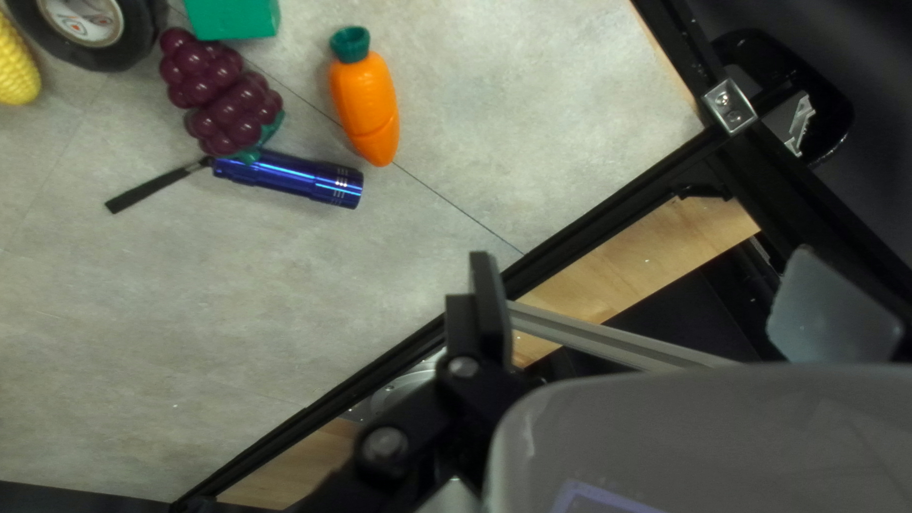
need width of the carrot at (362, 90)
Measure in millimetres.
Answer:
about 32mm
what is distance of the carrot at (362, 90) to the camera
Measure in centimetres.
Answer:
about 26.6cm
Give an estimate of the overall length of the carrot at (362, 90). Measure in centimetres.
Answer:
about 7.9cm
